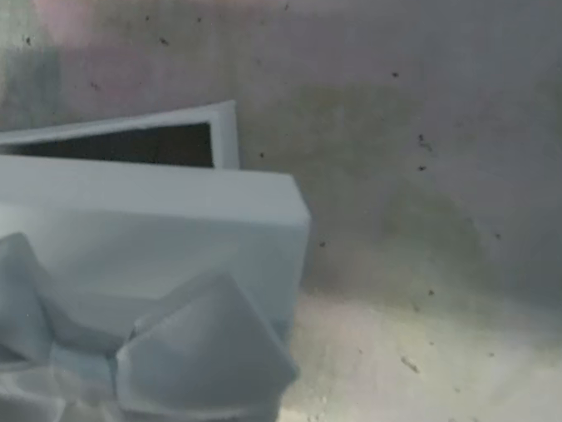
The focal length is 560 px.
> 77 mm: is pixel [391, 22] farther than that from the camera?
Yes
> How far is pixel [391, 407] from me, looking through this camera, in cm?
It's 15.6 cm away.
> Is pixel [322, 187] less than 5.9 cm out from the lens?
No
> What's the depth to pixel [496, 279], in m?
Close to 0.148 m.
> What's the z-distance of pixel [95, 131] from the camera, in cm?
Depth: 14.0 cm.
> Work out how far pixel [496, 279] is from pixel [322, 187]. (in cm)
Roughly 4.1 cm in a straight line.
